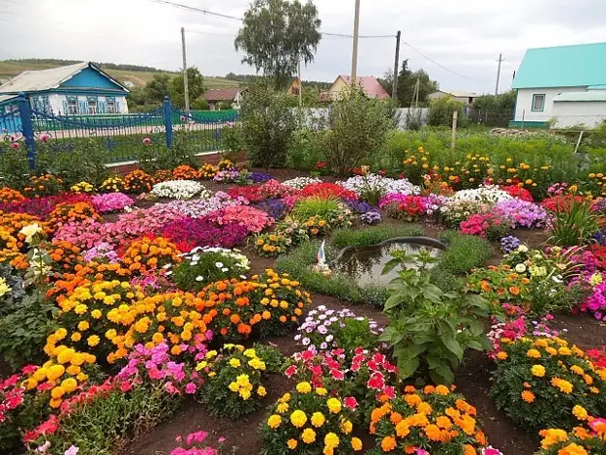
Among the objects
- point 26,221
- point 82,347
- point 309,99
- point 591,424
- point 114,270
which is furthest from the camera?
point 309,99

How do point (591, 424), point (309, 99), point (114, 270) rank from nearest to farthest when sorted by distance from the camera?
point (591, 424), point (114, 270), point (309, 99)

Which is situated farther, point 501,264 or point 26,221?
point 26,221

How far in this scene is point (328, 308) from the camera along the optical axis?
13.6 ft

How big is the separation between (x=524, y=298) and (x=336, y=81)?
54.7m

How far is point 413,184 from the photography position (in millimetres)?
9625

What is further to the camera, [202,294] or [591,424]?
[202,294]

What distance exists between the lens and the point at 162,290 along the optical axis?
429 cm

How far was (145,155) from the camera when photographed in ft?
32.9

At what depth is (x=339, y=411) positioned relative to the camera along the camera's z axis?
2.30 m

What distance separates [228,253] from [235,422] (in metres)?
2.58

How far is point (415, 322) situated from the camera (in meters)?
2.72

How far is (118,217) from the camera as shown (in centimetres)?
682

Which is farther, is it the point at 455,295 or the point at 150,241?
the point at 150,241

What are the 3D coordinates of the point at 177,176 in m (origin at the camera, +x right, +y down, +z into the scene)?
(-3.01, -1.22, 9.79)

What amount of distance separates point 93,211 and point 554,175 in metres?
8.53

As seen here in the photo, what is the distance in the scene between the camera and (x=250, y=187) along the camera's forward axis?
8742mm

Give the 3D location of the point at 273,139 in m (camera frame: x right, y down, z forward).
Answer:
(-0.80, -2.36, 10.95)

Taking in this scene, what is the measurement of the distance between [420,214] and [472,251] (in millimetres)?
2115

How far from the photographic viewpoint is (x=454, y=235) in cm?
603

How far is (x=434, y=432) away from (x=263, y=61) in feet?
127

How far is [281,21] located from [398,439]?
3873 cm

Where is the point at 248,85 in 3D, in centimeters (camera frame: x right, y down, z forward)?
(-149, -388, 1118)
